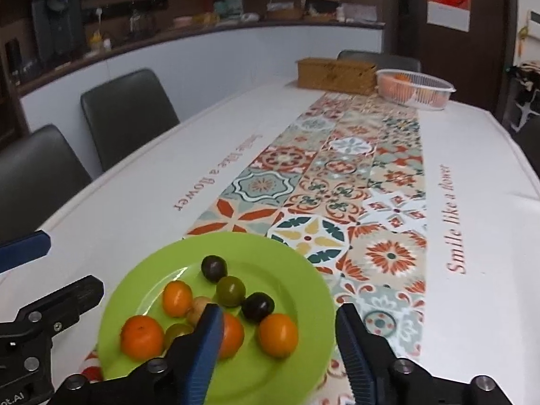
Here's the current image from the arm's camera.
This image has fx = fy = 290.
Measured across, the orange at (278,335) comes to 3.3 cm.
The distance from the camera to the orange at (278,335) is 21.1 cm.
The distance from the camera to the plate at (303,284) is 26.2 cm.
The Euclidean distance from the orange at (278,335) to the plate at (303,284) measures 6.4 cm.
